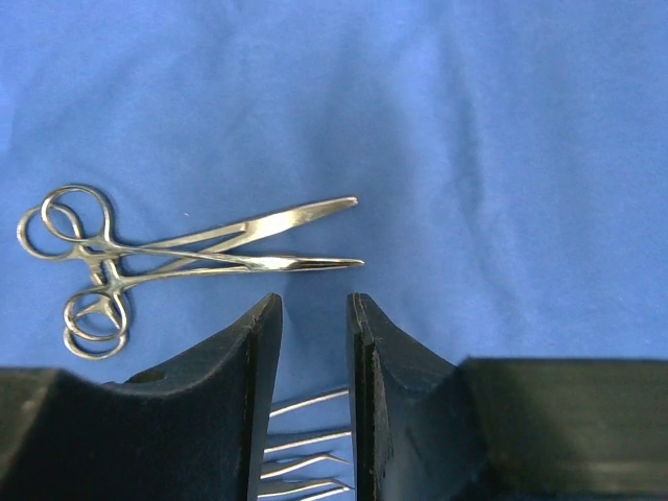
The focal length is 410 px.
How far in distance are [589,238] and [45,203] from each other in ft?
0.685

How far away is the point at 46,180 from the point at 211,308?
0.084m

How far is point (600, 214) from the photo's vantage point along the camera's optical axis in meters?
0.142

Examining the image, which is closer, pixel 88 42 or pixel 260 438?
pixel 260 438

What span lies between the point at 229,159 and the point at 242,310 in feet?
0.196

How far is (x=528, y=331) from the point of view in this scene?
0.503 feet

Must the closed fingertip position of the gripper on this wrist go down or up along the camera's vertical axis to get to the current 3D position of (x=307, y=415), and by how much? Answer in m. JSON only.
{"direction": "down", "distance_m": 0.051}

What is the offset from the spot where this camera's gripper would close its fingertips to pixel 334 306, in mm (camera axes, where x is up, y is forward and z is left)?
(-4, 12, -8)

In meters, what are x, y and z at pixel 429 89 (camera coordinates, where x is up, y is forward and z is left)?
(0.056, 0.139, -0.032)

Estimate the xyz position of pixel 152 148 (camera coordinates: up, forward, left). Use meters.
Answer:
(0.040, 0.156, 0.069)

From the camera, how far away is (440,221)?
5.86 inches

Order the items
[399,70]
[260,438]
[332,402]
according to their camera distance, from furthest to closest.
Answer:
[332,402] → [399,70] → [260,438]

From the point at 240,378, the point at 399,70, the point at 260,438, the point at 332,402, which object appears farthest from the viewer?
the point at 332,402

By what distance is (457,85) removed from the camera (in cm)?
13.8

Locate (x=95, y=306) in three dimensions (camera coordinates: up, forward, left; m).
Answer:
(-0.022, 0.173, 0.102)

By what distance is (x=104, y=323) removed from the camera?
0.577ft

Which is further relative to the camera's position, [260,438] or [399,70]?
[399,70]

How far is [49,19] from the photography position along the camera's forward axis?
0.489ft

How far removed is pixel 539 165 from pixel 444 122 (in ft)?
0.118

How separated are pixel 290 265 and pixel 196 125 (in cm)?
6.3

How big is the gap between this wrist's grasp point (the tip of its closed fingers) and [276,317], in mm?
22

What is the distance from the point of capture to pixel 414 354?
3.43 inches

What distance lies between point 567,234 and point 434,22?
0.086 metres

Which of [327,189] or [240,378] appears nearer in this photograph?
[240,378]

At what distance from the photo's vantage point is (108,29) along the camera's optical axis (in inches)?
5.80

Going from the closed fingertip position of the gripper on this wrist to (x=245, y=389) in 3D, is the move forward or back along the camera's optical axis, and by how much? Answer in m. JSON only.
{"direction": "back", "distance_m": 0.066}

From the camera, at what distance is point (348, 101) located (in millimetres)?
143
